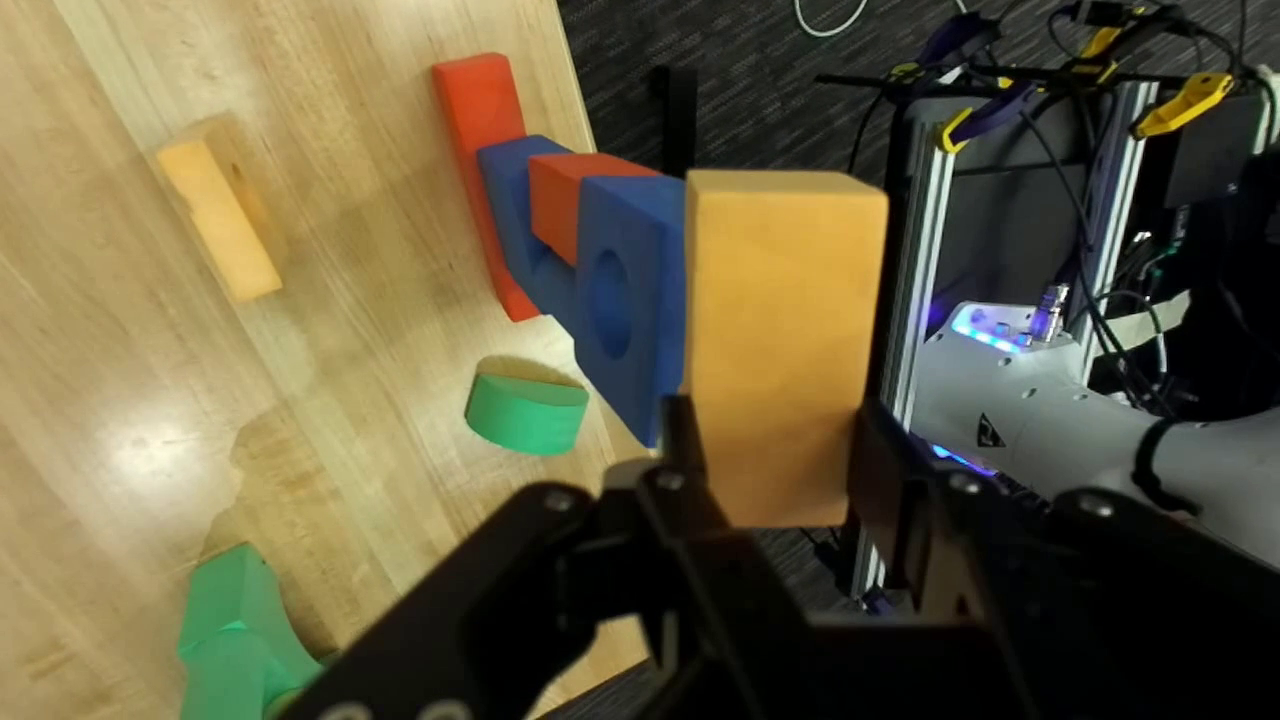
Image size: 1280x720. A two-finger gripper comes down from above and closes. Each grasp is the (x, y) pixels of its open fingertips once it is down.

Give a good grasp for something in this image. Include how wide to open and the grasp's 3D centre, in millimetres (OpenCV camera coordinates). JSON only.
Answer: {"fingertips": [[182, 223], [273, 193]], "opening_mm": 44, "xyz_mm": [-205, -75, 365]}

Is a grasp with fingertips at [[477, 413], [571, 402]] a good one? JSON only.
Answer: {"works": false, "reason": "too_narrow"}

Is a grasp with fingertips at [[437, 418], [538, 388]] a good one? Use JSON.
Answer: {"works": false, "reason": "finger_hits_object"}

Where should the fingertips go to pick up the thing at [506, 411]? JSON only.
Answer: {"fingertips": [[507, 458], [553, 357]]}

